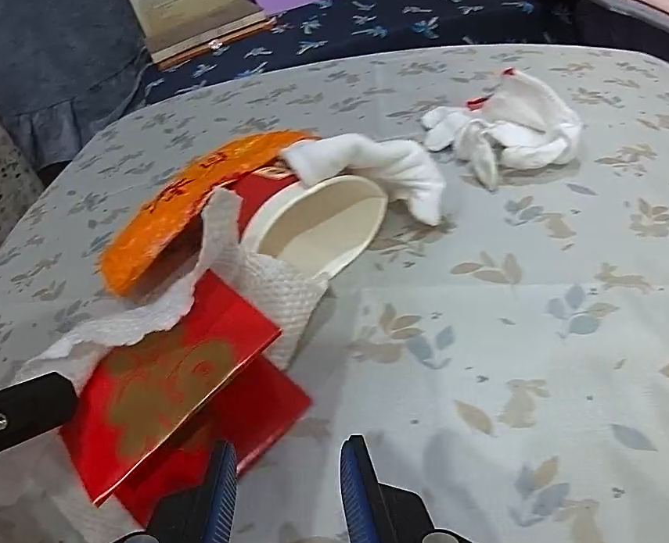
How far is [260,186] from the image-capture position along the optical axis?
243mm

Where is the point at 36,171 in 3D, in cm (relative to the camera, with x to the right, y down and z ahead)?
(-59.0, -22.2, 83.4)

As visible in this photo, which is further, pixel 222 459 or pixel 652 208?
pixel 652 208

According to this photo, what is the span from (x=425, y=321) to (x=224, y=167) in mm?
142

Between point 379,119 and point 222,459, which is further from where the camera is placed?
point 379,119

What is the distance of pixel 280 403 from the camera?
0.618 ft

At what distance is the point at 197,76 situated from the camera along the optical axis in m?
0.661

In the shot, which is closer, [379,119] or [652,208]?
[652,208]

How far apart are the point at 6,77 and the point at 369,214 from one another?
33.30 inches

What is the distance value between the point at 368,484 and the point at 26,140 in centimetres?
97.0

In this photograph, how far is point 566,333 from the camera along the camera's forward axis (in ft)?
0.634

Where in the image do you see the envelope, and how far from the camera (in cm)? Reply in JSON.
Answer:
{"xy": [174, 404], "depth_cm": 15.1}

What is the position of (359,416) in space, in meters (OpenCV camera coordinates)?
(0.011, 0.058, 0.188)

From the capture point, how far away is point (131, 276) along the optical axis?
24.3cm

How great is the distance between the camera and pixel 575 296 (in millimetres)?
205

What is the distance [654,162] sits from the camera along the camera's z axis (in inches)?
10.37

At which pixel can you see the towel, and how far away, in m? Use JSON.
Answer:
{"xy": [120, 334], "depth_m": 0.170}

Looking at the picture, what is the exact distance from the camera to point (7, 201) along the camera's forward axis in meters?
0.689

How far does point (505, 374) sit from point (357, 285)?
8.6 cm
